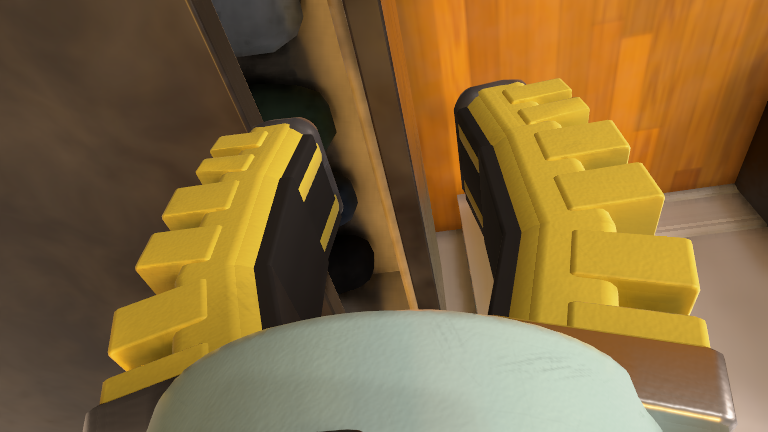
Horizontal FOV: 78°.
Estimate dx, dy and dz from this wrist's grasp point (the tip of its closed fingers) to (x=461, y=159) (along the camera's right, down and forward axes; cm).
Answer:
(1.7, -0.5, 0.3)

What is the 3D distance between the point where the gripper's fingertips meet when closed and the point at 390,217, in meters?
0.177

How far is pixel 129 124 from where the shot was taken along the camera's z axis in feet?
0.612

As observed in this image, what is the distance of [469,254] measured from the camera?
1012 millimetres

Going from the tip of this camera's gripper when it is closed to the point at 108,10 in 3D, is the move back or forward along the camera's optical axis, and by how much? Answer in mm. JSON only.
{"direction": "forward", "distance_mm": 39}

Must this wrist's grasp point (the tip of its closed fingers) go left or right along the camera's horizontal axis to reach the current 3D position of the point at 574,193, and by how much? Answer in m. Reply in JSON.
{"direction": "right", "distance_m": 0.029}

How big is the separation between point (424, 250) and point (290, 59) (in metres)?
0.176

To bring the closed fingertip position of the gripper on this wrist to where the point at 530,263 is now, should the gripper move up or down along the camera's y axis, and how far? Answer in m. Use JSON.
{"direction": "down", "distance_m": 0.017}

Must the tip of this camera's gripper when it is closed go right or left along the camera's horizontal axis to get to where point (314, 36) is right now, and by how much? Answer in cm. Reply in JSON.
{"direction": "left", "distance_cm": 5.3}

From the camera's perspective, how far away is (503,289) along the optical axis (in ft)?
0.230

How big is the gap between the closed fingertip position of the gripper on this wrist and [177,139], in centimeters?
11.6

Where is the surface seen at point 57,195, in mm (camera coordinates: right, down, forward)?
(-147, -9, 212)

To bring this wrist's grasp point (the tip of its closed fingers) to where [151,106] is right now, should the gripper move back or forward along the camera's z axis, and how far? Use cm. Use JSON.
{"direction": "forward", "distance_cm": 6.3}

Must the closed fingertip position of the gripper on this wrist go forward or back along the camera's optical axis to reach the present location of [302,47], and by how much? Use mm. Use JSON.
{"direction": "forward", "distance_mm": 227}

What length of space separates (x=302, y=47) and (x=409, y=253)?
171 mm

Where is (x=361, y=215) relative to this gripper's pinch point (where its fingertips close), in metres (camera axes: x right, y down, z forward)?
(-0.025, 0.009, 0.342)

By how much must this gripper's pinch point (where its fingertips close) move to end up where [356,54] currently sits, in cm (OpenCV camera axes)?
(-1.5, -6.3, 9.4)

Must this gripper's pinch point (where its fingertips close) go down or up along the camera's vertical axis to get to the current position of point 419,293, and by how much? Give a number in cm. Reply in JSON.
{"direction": "down", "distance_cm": 6.4}

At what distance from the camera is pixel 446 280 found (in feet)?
3.690

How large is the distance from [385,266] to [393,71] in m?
0.318
